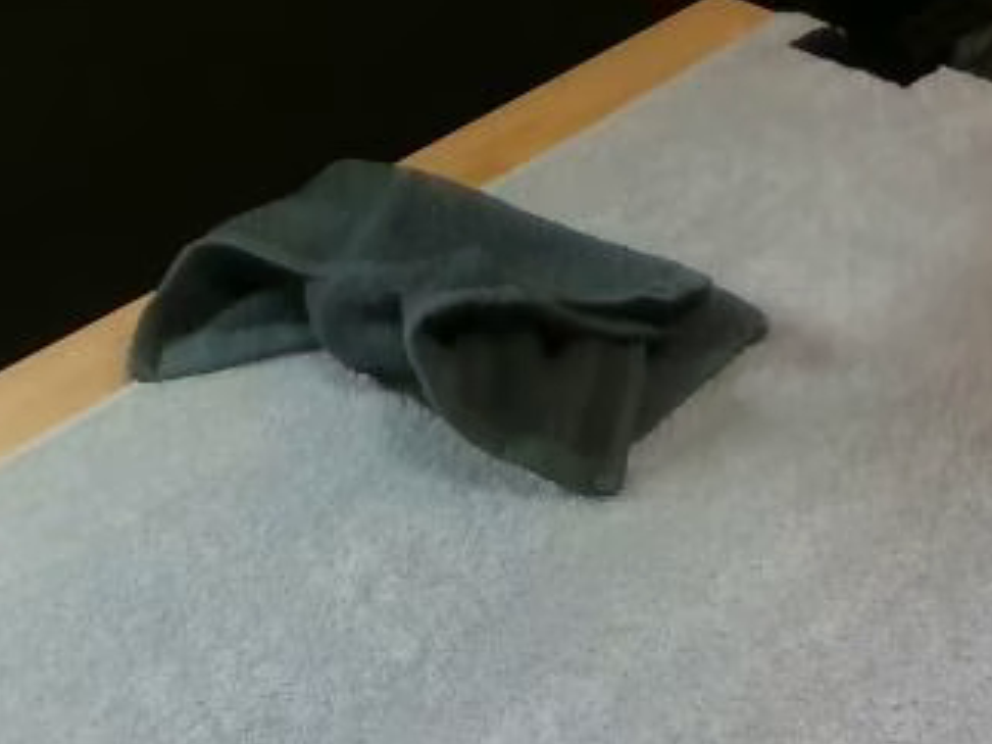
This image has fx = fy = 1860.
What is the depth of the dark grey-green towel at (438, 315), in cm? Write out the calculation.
Real size ≈ 20.6 cm
Edge pixels: (185, 251), (698, 382)
Apparent size = √((698 − 185)² + (382 − 251)²) = 529 px
Distance = focal length × real size ÷ apparent size = 1860 × 20.6 ÷ 529 = 72.4 cm
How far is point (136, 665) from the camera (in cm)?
61.2
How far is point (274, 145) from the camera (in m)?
1.236
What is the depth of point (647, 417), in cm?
67.1
